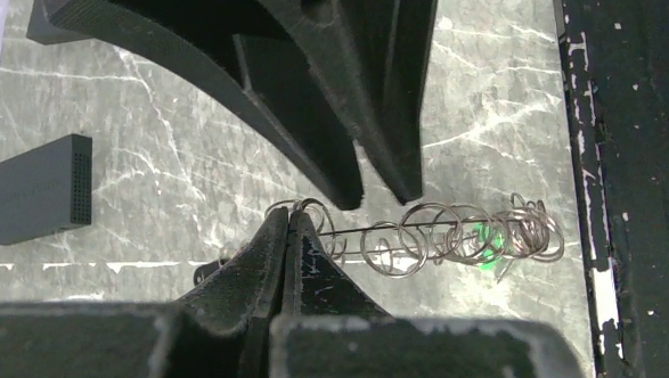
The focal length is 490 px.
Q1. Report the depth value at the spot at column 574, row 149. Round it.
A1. 0.31 m

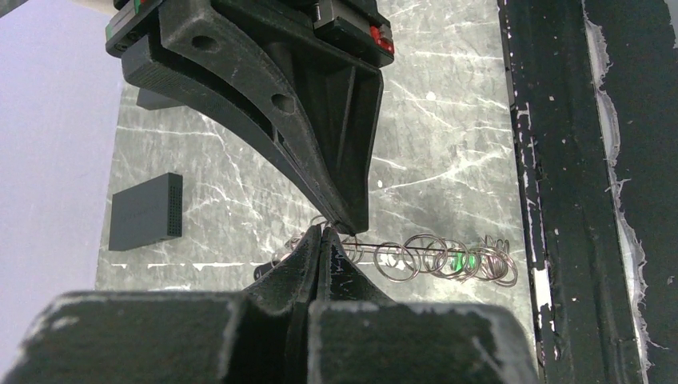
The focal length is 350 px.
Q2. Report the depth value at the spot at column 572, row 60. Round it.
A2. 0.30 m

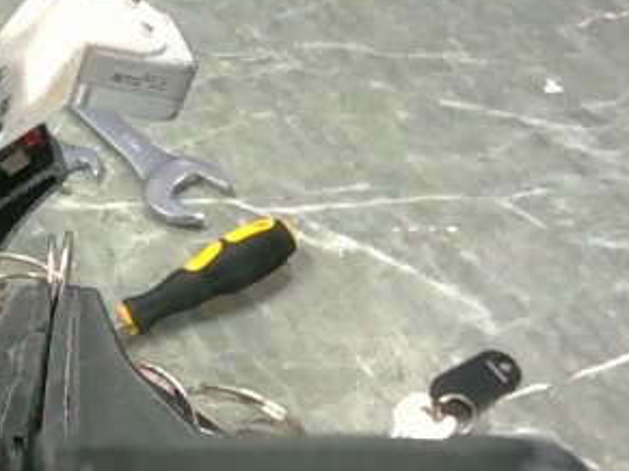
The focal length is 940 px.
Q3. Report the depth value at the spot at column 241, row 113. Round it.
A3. 0.60 m

